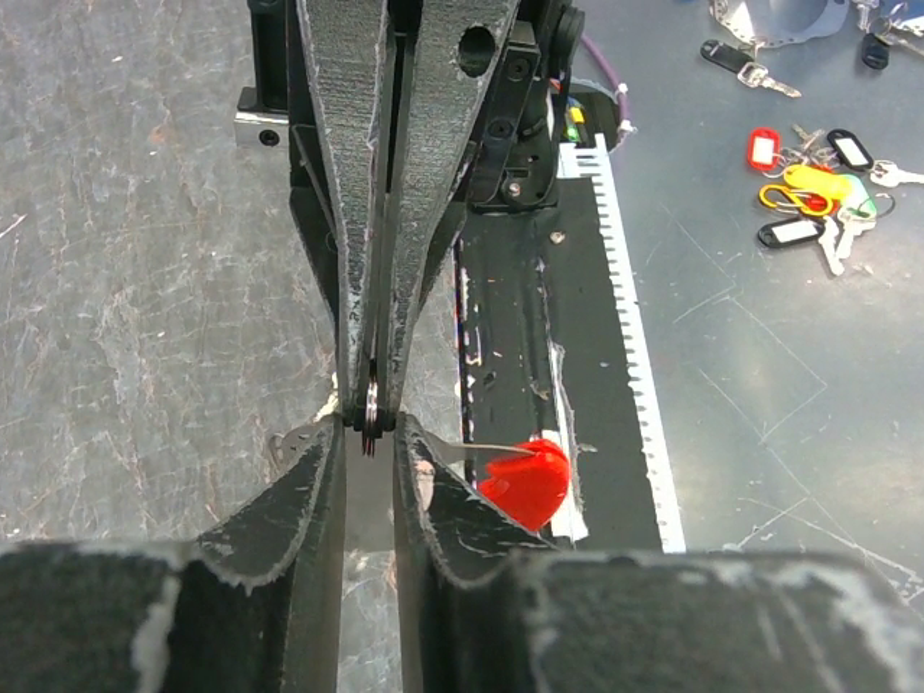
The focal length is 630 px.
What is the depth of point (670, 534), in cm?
38.3
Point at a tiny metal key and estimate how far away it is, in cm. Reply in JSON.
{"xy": [751, 72], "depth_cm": 54.9}
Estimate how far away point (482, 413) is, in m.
0.428
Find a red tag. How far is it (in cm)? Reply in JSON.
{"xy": [526, 487], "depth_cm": 17.4}
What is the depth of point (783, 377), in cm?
42.3
